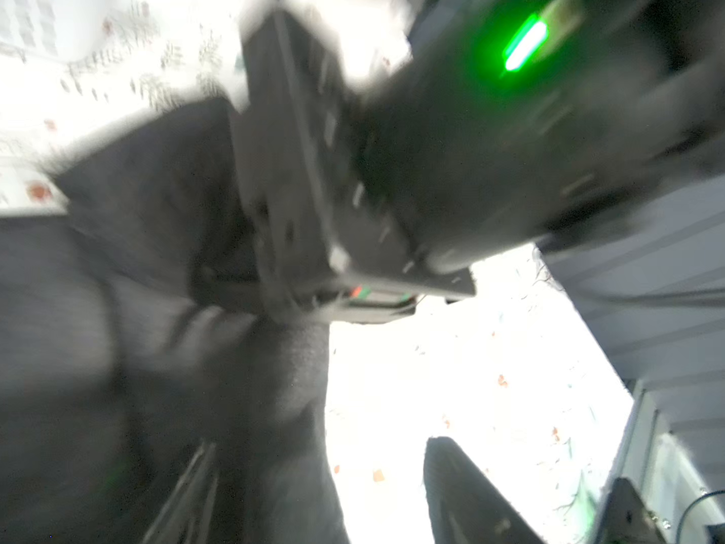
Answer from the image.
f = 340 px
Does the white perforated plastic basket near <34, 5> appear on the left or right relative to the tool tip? left
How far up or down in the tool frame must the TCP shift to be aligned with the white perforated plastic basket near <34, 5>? 12.3 cm up
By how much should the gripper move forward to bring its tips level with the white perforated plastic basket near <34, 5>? 17.4 cm
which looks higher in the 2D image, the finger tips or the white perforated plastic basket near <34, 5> the white perforated plastic basket near <34, 5>
